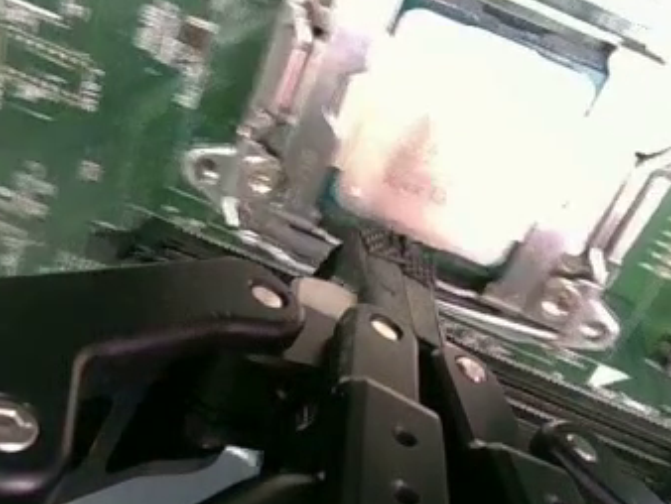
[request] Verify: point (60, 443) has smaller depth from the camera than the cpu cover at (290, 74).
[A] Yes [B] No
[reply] A
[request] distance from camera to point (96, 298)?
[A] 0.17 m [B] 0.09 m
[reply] B
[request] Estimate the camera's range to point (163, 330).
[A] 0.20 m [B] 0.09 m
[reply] B
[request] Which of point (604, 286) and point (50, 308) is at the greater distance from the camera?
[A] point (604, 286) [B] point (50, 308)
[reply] A
